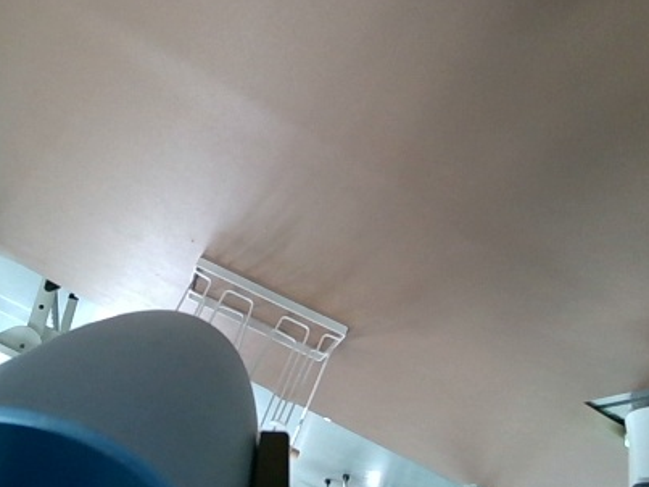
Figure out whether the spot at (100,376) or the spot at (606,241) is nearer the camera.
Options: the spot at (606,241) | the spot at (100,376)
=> the spot at (100,376)
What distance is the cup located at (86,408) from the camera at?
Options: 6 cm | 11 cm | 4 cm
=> 11 cm
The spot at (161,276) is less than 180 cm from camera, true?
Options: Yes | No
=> Yes
